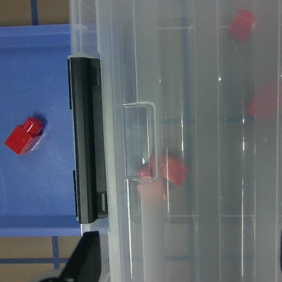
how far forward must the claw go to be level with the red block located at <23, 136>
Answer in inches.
Approximately 11.8 in.
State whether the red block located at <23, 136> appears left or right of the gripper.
Left.
